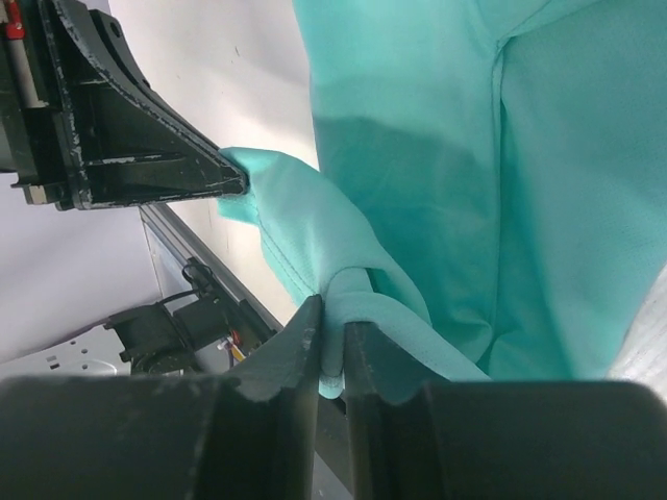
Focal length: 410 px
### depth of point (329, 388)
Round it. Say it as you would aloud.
twelve centimetres

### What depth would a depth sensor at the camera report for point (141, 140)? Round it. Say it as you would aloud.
twenty-one centimetres

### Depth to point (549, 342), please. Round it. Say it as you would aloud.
twenty centimetres

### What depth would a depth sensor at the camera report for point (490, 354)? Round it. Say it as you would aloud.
twenty-three centimetres

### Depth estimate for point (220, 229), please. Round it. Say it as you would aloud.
forty-nine centimetres

